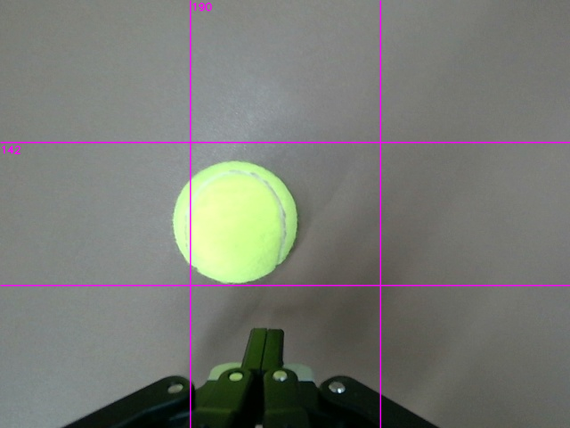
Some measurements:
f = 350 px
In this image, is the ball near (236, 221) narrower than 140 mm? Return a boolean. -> True
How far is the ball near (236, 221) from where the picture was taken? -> About 169 mm.
